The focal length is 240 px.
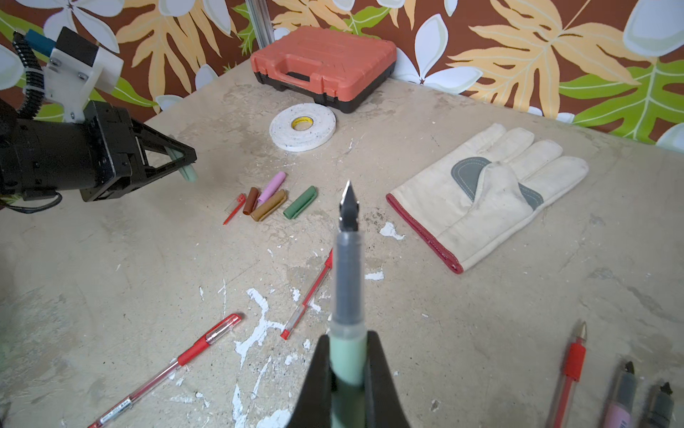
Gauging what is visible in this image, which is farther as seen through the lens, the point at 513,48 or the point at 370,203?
the point at 513,48

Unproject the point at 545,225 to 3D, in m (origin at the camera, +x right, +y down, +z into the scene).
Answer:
(0.248, 0.015, 0.291)

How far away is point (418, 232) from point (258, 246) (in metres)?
0.204

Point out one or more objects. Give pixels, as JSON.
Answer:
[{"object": "mint pen", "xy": [347, 266]}]

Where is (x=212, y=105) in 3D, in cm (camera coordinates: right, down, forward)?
(-27.9, -21.6, 51.9)

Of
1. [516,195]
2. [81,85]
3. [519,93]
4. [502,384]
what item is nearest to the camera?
[502,384]

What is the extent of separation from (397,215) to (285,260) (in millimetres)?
154

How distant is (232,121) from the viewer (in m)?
0.477

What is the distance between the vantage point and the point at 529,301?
24.6cm

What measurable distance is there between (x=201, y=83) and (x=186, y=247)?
1.579ft

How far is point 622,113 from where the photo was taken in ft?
1.221

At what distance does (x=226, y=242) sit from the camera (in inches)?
12.57

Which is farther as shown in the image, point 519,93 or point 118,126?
point 519,93

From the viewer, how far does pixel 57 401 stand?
23.5cm

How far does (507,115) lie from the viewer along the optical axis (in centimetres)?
41.4

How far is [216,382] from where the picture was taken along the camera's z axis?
231 millimetres

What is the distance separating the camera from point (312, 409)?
0.062m

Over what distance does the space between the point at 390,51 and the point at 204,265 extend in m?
0.484
